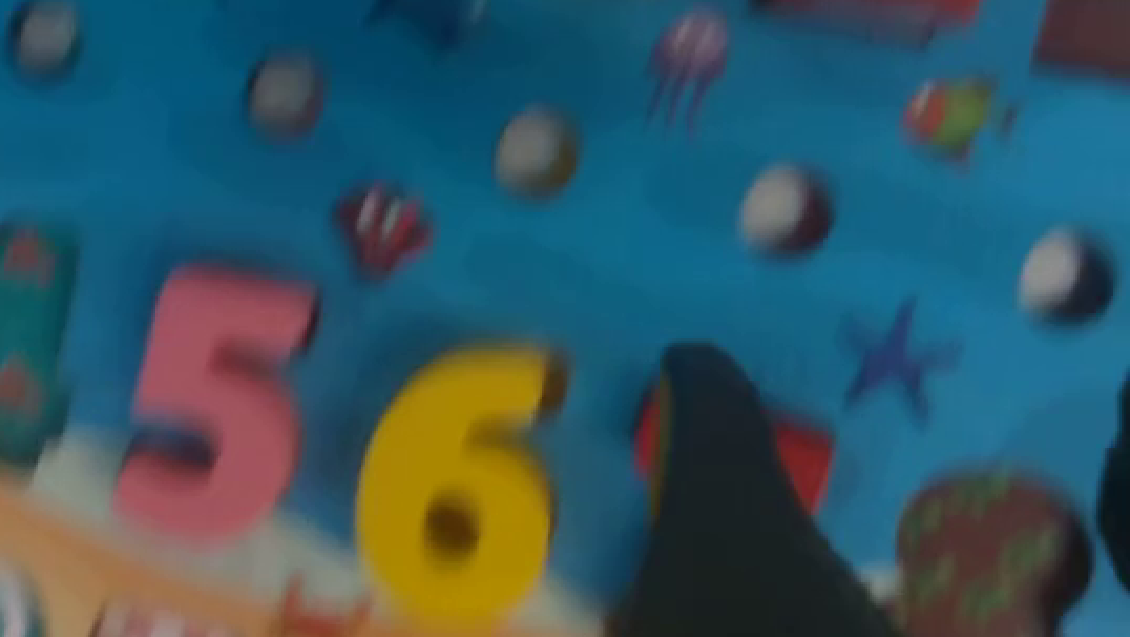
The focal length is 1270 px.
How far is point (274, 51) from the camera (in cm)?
20.1
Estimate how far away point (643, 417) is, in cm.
19.6
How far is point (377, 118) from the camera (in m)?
0.199
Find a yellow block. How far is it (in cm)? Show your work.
Location: (454, 509)
Edge pixels: (447, 627), (465, 350)
Apparent size = √((465 − 447)² + (627 − 350)²) = 278 px
Physical size ≈ 4.3 cm
Distance = focal length × physical size ÷ apparent size = 1270 × 4.3 ÷ 278 = 19.6 cm
